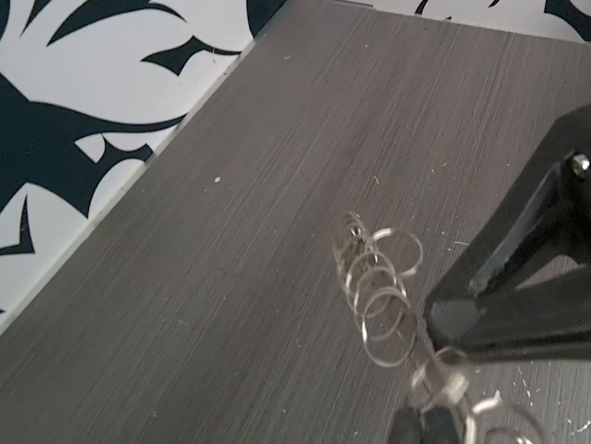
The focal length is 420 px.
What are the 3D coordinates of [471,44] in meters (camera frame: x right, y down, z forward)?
(0.275, -0.264, 0.603)

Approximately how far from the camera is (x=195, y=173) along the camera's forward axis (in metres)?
0.618

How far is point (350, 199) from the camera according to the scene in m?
0.519

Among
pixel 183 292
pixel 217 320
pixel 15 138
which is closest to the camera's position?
pixel 217 320

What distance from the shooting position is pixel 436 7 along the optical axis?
714 mm

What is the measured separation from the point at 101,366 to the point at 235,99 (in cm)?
37.0

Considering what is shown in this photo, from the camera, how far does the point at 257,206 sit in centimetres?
55.6

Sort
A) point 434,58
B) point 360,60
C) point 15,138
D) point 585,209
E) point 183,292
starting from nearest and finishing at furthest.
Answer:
point 585,209 < point 183,292 < point 15,138 < point 434,58 < point 360,60

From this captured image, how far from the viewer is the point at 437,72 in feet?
1.938

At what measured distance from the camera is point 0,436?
19.70 inches

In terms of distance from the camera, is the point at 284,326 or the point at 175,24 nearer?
the point at 284,326

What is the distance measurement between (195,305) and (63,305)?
15.3 centimetres

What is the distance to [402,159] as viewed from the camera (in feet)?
1.728

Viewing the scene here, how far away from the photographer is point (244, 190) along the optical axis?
1.896ft

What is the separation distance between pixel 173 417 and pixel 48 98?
36.4 centimetres

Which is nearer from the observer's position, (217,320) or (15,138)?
(217,320)

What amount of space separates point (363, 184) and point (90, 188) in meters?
0.355

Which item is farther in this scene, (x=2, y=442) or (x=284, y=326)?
(x=2, y=442)

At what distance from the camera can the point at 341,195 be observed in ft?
1.725

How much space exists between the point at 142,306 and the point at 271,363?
0.550 ft

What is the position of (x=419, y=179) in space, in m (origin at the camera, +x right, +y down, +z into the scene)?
(0.155, -0.049, 0.501)

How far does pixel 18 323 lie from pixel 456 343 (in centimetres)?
56.8

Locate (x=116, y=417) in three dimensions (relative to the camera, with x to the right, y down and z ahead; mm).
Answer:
(-157, 170, 471)
